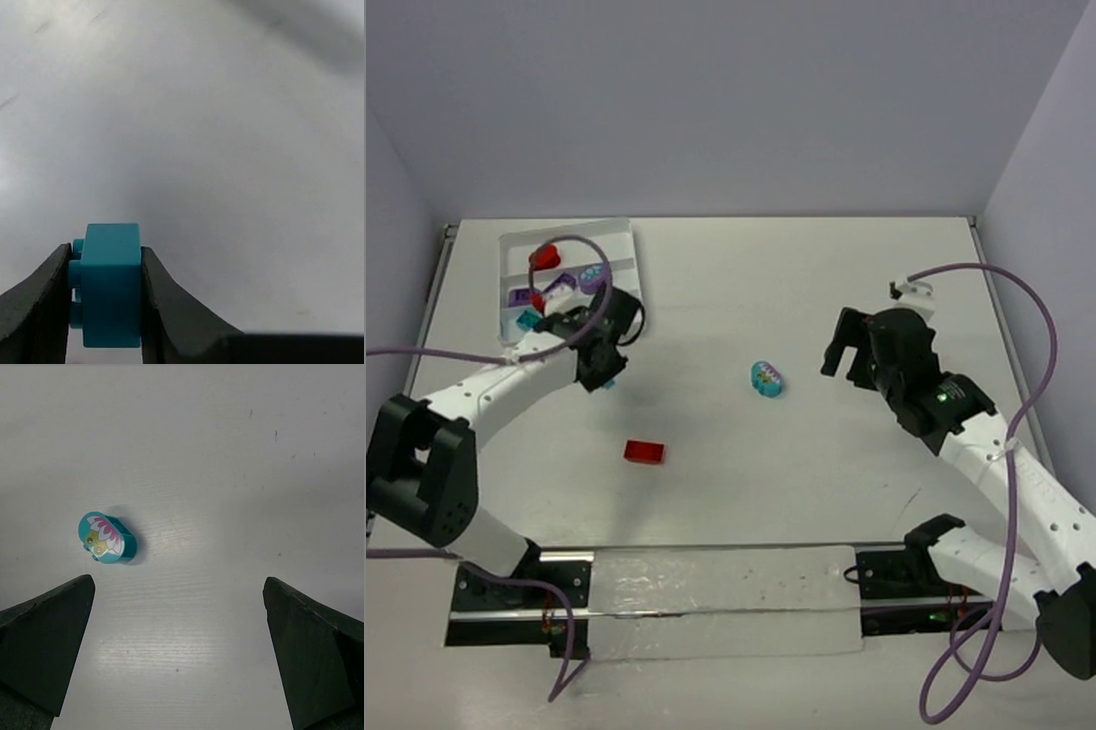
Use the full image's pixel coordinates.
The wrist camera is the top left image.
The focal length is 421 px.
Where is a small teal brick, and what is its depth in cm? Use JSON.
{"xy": [110, 286], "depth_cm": 12.3}
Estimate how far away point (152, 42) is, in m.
0.214
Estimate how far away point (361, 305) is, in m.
0.265
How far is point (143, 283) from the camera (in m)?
0.118
